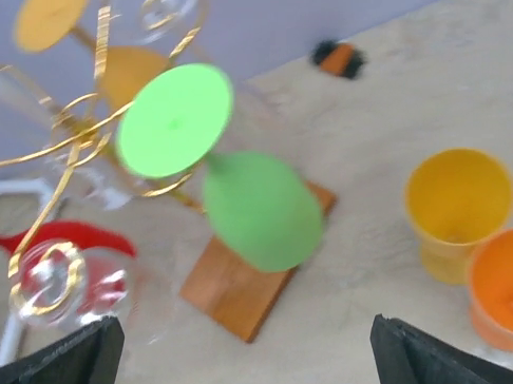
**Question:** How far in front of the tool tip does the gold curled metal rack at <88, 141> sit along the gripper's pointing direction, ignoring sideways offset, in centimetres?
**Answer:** 19.4

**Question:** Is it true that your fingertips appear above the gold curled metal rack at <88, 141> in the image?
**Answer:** no

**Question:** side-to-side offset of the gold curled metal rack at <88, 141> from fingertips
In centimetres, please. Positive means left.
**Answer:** 11.7

